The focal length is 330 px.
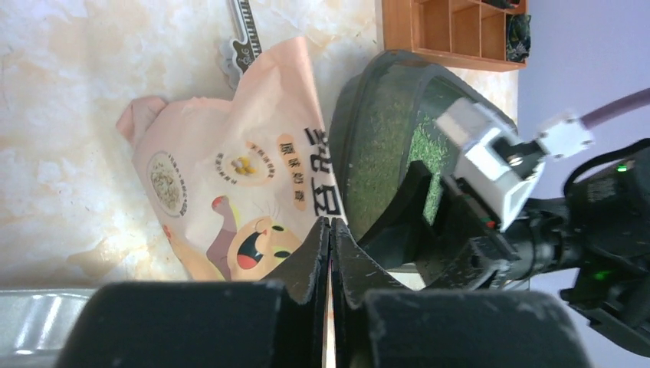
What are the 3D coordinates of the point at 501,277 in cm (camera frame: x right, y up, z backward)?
(9.7, -5.3, -18.6)

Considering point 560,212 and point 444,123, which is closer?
point 444,123

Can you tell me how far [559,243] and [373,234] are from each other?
0.434 ft

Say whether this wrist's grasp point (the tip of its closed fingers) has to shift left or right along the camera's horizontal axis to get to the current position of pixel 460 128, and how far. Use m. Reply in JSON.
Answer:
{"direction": "right", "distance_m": 0.075}

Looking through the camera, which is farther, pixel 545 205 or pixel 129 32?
pixel 129 32

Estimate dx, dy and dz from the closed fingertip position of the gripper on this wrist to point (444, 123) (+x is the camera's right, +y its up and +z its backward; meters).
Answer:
(0.070, 0.056, -0.053)

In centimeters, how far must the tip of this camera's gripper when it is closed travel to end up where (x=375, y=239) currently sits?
12.5

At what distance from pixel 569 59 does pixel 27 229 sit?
91.5 centimetres

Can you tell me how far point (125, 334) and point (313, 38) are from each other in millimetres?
406

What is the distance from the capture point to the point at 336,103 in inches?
16.37

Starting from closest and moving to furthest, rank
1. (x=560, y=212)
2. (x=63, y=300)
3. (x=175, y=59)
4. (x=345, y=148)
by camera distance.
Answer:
(x=560, y=212) → (x=63, y=300) → (x=175, y=59) → (x=345, y=148)

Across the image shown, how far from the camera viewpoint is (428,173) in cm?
24.6

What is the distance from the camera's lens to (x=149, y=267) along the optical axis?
30.1 cm

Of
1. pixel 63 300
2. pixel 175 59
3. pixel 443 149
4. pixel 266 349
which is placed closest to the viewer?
pixel 266 349

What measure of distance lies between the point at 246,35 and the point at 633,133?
0.732 meters

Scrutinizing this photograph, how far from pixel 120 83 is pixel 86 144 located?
58 mm

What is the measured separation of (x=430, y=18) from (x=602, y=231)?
0.399m

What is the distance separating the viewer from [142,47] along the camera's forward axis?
11.25 inches

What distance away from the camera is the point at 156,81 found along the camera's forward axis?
294mm

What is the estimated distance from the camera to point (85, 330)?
0.104 feet

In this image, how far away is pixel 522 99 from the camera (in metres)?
0.779

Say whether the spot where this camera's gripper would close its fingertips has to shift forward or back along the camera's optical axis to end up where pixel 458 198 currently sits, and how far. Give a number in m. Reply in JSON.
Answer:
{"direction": "forward", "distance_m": 0.076}

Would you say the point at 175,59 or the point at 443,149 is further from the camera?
the point at 443,149

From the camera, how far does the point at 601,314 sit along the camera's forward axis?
0.767 ft

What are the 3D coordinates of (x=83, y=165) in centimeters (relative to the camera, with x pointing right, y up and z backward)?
(-20.1, 1.5, -26.6)

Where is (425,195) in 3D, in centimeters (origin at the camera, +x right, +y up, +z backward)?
(7.3, -0.8, -25.3)

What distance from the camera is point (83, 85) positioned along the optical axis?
262 millimetres
